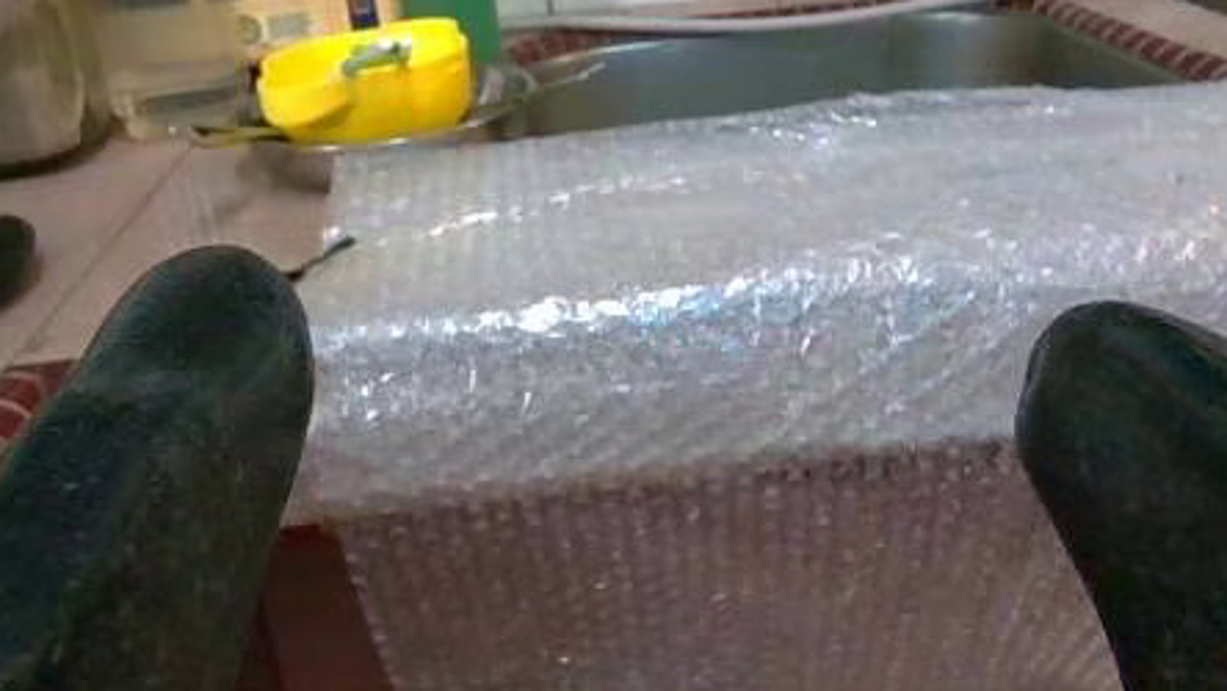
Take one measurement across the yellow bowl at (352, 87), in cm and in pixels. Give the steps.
Physical size ≈ 10.5 cm
Edges: (263, 104), (470, 67)
Apparent size = √((470 − 263)² + (104 − 67)²) = 210 px
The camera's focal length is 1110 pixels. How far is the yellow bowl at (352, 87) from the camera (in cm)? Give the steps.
Depth = focal length × physical size / apparent size = 1110 × 10.5 / 210 = 55.5 cm
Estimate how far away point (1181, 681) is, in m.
0.077
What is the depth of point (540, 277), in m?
0.412
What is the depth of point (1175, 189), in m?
0.432
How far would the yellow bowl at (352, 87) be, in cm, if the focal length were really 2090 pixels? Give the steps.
Depth = focal length × physical size / apparent size = 2090 × 10.5 / 210 = 104.5 cm
